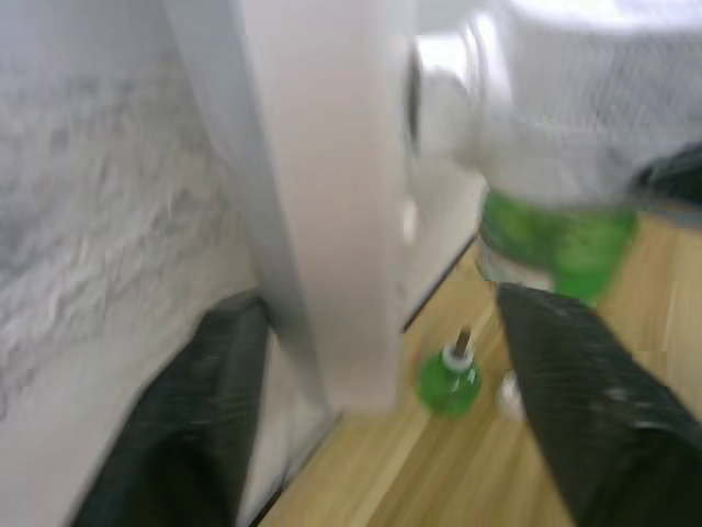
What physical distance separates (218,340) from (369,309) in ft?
0.106

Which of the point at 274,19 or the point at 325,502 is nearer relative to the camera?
the point at 274,19

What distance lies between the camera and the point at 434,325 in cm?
37.2

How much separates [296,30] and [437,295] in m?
0.358

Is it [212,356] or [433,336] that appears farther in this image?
[433,336]

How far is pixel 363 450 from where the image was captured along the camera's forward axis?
0.951ft

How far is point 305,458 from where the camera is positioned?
28.1 centimetres

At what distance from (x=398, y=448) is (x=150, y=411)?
260mm

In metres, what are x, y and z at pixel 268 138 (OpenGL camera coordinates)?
(-0.013, 0.019, -0.069)

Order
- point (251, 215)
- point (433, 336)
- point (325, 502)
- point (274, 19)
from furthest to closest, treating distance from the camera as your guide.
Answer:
point (433, 336)
point (325, 502)
point (251, 215)
point (274, 19)

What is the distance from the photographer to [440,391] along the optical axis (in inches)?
12.18

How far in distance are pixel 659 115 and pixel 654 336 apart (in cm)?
37.2

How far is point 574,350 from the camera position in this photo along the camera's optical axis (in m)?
0.068

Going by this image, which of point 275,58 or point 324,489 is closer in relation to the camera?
point 275,58

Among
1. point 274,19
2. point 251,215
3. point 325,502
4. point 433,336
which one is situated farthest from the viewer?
point 433,336

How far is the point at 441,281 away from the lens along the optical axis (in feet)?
1.366

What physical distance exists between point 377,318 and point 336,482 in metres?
0.223

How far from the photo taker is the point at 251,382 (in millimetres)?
76

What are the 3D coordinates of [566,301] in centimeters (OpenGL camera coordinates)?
(4.0, -0.7, -8.0)

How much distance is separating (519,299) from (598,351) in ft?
0.062

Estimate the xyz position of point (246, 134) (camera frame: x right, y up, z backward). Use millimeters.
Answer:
(-16, 20, -70)

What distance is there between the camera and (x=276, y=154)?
7.1cm

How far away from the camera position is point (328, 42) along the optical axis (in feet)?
0.203
